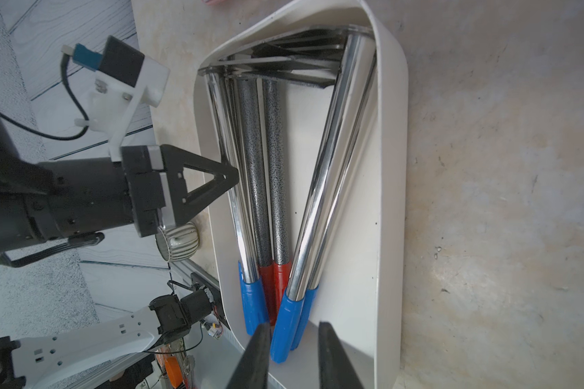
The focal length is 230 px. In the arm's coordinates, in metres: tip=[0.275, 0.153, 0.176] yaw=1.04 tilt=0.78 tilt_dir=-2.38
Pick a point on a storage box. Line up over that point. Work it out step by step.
Storage box: at (359, 295)
Spot straight below the gripper: (422, 218)
Gap right in the image ≈ -0.052 m
Gap up in the image ≈ -0.103 m
Image right, in the arm's axes = (cos(yaw), sin(yaw)) = (cos(1.04), sin(1.04)) = (0.506, 0.862)
Image up, in the arm's axes = (-sin(yaw), cos(yaw)) = (-0.862, 0.506)
Move = gap right × image right + gap up × image up = -0.052 × (0.506, 0.862) + (-0.103) × (-0.862, 0.506) = (0.062, -0.097) m
Target = tip + move = (0.275, 0.153) + (0.062, -0.097) = (0.337, 0.056) m
Length of the move = √(0.062² + (-0.097)²) = 0.115 m
Lined up before the move (within 0.02 m)? 0.115 ≥ 0.02, so no
